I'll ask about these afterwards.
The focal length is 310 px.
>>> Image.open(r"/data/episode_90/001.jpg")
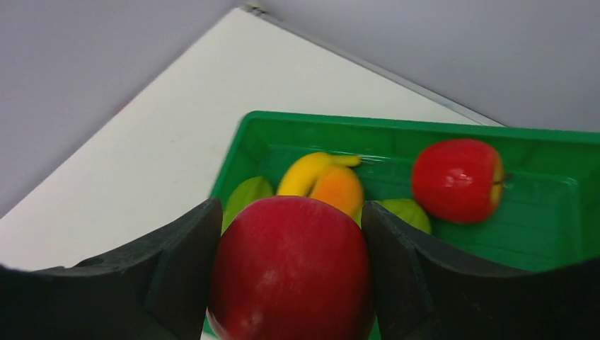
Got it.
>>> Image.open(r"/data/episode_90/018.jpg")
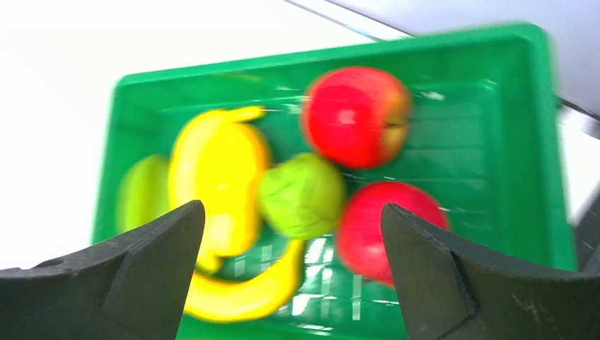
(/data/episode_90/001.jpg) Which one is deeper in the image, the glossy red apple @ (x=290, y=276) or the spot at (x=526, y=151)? The spot at (x=526, y=151)
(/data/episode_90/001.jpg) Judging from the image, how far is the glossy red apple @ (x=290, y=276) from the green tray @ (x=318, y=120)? 26.5cm
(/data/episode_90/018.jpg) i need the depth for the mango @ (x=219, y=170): 25.9cm
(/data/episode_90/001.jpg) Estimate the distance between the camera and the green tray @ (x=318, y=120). 34.6cm
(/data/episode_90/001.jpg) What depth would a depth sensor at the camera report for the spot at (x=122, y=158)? 51.4cm
